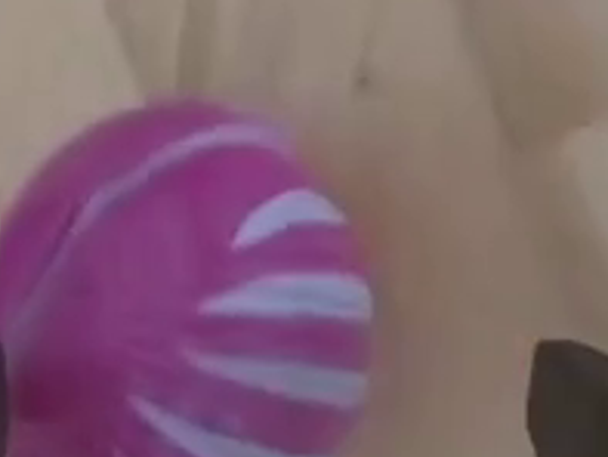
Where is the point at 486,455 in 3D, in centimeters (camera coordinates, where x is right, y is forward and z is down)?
(2.5, 14.7, 3.2)

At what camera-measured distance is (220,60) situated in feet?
0.48

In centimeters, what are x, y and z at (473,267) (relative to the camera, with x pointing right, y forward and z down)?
(2.3, 14.5, 0.5)

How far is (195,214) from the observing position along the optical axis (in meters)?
0.11

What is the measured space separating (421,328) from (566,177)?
0.03m

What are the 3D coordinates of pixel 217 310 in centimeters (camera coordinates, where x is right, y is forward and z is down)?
(-1.0, 11.2, 0.9)

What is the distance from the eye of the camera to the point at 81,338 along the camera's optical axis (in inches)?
4.38

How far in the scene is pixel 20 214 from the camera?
11.9cm

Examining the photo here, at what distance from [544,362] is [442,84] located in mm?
50

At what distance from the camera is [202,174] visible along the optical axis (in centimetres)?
11.6

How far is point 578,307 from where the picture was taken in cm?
14.3

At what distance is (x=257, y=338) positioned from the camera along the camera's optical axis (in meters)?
0.11

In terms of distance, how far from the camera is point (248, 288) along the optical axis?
11.3cm

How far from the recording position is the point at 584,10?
14.1 cm

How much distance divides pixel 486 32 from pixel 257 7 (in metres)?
0.03
